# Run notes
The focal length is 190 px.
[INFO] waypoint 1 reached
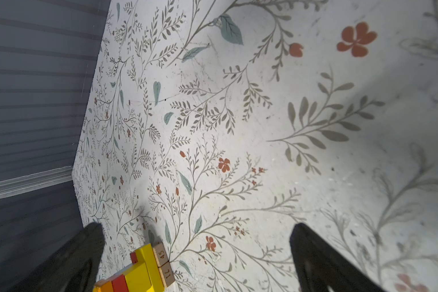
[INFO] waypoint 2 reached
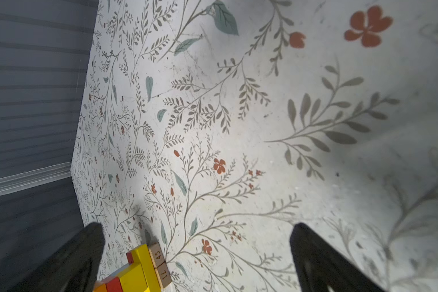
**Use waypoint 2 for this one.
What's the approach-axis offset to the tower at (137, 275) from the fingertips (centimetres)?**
8.2

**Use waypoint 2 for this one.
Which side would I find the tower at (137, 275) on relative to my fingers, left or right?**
left

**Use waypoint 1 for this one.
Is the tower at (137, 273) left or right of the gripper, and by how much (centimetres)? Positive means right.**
-7.8

